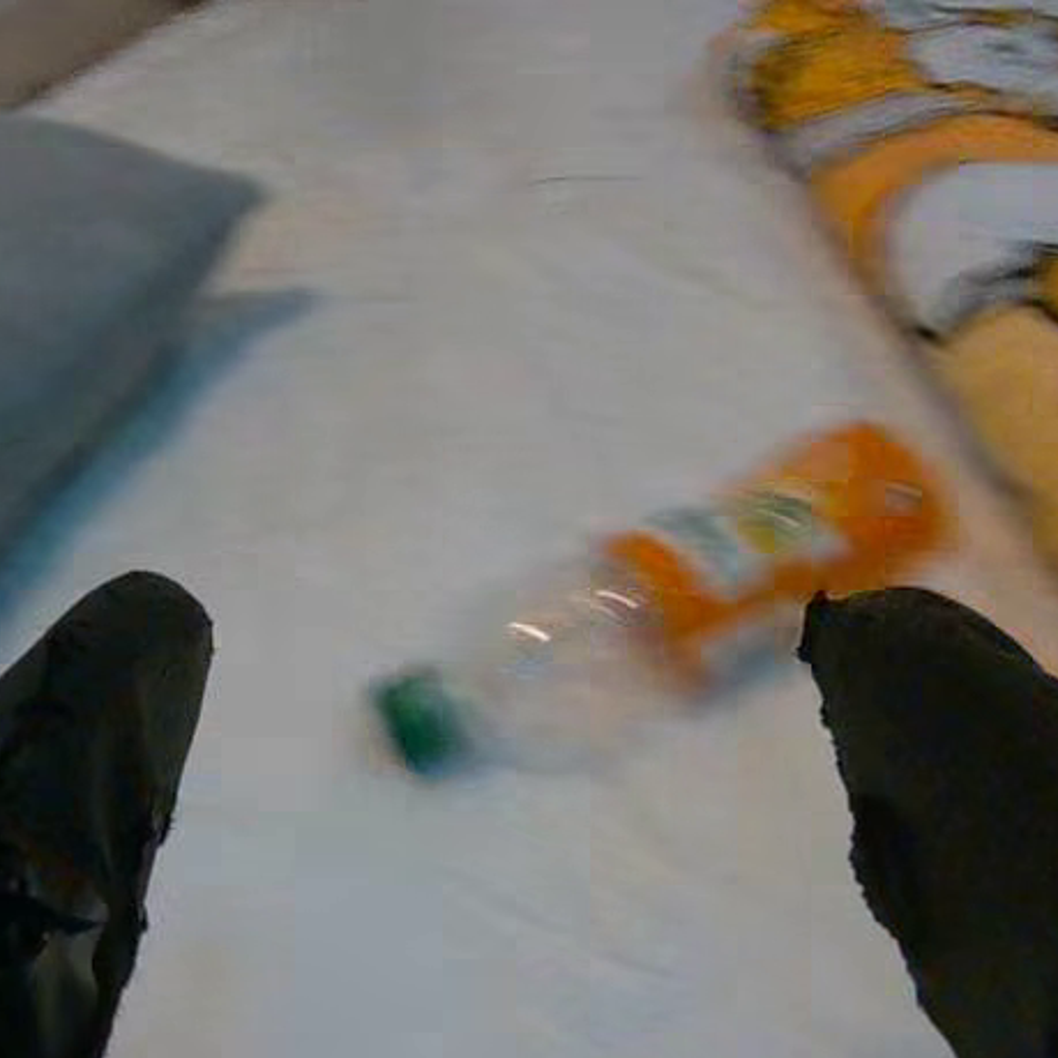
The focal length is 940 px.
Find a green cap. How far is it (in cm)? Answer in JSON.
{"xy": [413, 704], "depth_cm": 27.9}
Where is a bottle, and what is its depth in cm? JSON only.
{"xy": [690, 598], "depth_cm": 26.6}
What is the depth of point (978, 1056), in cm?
7.4
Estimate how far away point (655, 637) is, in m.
0.27
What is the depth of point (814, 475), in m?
0.28
